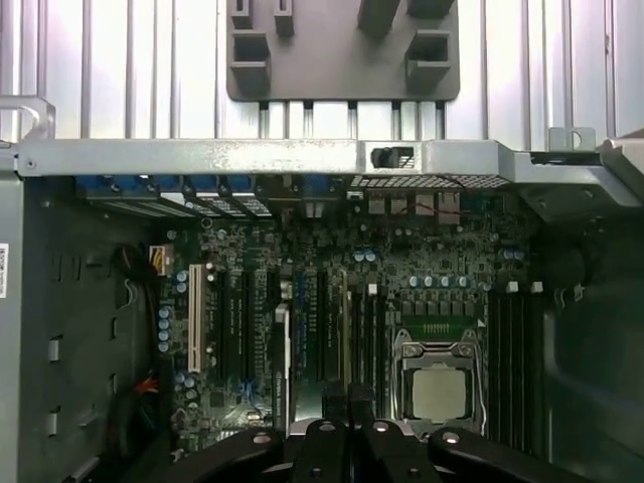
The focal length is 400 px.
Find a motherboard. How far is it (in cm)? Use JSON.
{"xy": [360, 262], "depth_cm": 33.3}
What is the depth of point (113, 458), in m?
0.253
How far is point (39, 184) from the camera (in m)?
0.194
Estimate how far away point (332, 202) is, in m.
0.239
